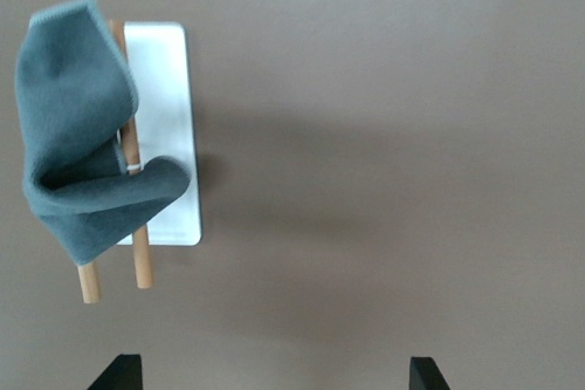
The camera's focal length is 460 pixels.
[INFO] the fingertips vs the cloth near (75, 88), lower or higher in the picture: lower
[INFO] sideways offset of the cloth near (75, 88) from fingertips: left by 0.16 m
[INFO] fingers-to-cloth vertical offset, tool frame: up by 0.12 m
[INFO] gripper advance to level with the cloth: 0.18 m
